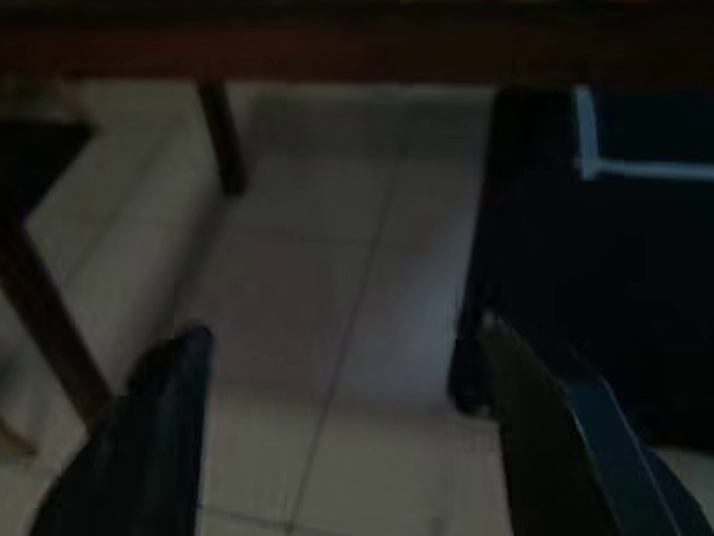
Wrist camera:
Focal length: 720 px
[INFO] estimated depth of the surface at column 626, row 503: 0.07 m
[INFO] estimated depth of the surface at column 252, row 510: 0.89 m
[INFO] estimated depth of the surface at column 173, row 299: 1.17 m
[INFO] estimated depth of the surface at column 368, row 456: 0.93 m
